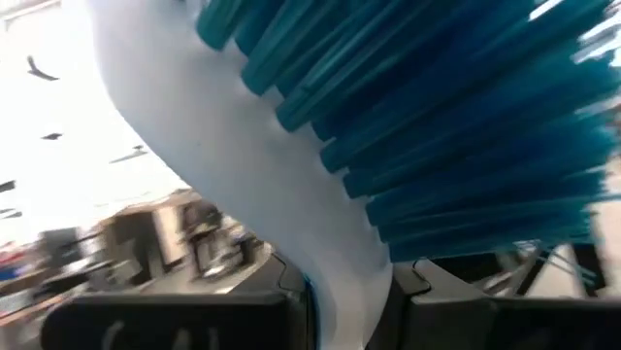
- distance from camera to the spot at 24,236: 131.9in
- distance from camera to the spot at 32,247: 132.9in
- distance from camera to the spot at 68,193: 137.0in
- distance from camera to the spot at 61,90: 134.8in
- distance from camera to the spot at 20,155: 132.5in
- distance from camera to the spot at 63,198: 136.6in
